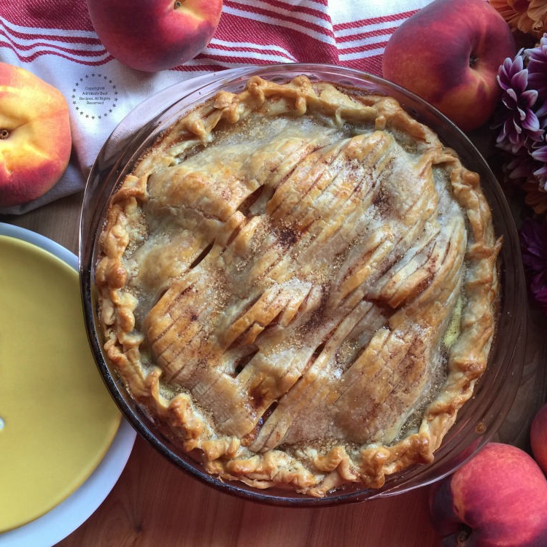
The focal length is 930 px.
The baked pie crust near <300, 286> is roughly 21.2 cm across.
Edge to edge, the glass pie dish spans 26.0 cm.
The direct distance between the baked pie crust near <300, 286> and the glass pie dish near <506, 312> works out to 12.0 cm.
